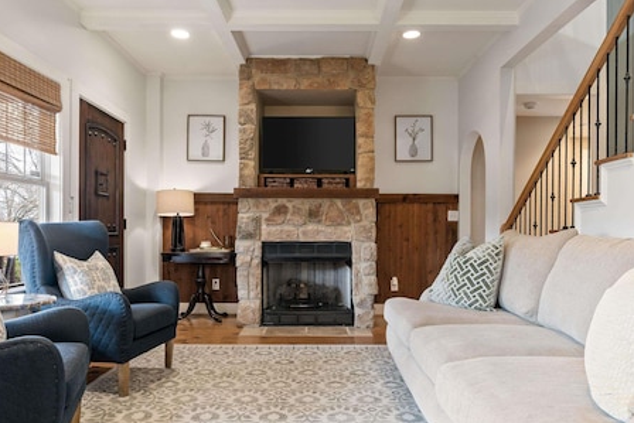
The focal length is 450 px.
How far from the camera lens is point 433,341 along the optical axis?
193 cm

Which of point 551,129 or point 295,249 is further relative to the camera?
point 551,129

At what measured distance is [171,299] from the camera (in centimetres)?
298

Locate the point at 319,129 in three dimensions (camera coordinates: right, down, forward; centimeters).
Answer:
(2, -87, 479)

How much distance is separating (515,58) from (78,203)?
374 centimetres

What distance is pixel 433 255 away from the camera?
16.5ft

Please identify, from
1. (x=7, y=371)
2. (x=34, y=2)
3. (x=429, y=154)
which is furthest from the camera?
(x=429, y=154)

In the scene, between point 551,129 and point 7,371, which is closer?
point 7,371

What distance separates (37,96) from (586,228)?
357 cm

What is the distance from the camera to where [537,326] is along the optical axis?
86.9 inches

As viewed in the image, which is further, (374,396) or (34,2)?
(34,2)

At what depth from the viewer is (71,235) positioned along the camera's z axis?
2837 mm

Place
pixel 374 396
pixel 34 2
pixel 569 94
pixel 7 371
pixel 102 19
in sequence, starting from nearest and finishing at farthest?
pixel 7 371 → pixel 374 396 → pixel 34 2 → pixel 102 19 → pixel 569 94

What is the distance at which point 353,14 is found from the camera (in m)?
3.59

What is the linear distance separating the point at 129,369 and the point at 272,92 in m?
3.05

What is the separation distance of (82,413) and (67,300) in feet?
2.04

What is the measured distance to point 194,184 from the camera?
16.4 feet

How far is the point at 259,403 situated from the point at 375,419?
634mm

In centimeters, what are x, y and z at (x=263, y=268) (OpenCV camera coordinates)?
(-54, 58, 449)

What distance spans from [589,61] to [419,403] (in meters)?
3.95

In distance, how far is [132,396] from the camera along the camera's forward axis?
2441 mm

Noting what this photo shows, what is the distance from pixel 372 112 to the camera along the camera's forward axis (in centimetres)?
453

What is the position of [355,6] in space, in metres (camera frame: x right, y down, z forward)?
(0.30, -1.56, 3.49)
